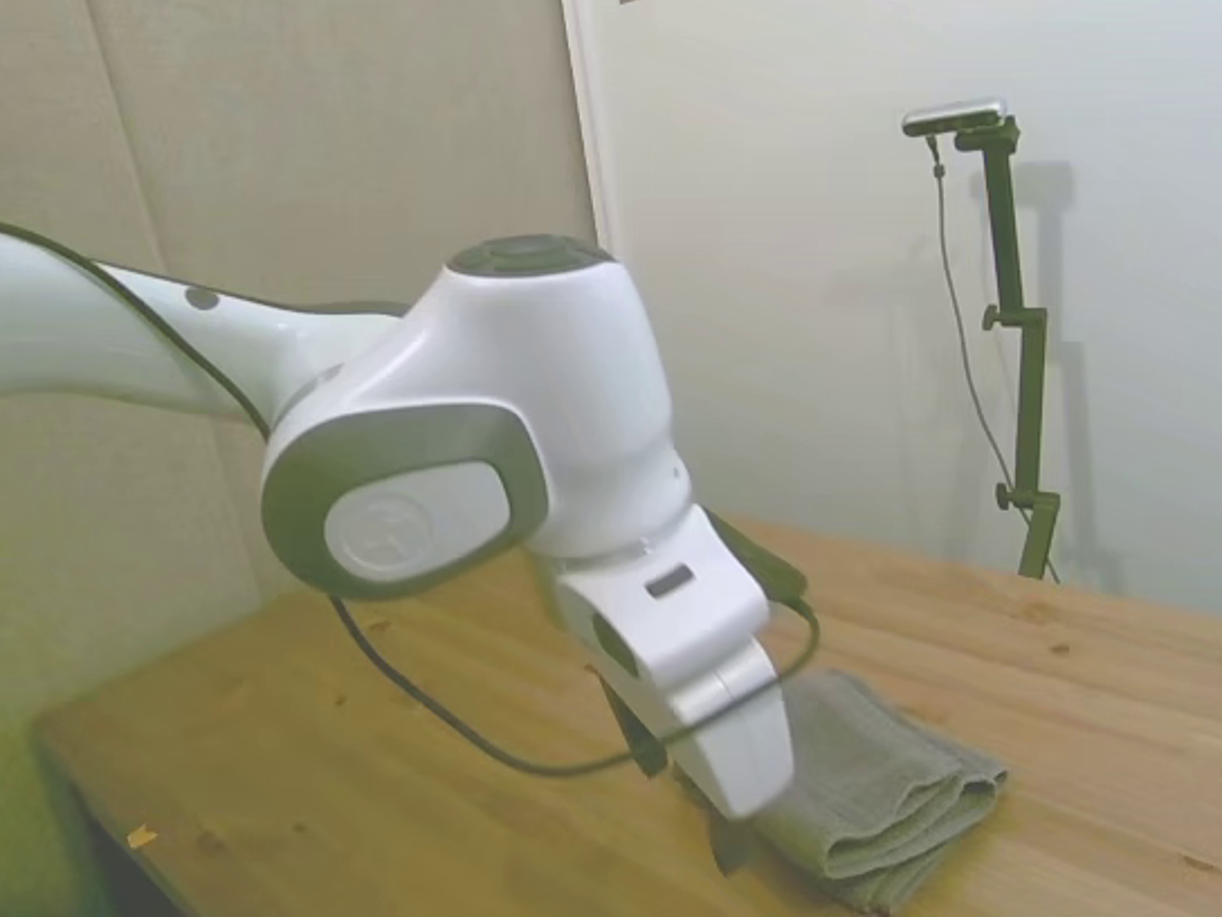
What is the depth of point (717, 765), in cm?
38.6
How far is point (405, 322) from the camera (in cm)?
36.6
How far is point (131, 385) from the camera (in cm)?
40.4
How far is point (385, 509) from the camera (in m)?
0.342
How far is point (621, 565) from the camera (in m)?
0.397
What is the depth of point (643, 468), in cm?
39.8
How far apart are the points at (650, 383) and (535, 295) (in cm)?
6.8
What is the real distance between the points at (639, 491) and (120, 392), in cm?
24.3
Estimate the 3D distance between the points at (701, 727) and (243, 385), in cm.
27.1
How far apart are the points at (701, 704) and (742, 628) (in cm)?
3.8
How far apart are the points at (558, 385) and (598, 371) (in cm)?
1.8
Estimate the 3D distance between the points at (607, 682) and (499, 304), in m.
0.279
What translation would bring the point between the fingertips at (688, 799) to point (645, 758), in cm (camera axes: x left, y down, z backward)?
2.6, -1.1, -2.9
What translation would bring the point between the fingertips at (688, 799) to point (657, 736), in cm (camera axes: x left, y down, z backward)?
1.9, -2.5, -3.0
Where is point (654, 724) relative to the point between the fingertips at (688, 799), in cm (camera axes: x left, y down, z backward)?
2.1, -3.4, -2.6
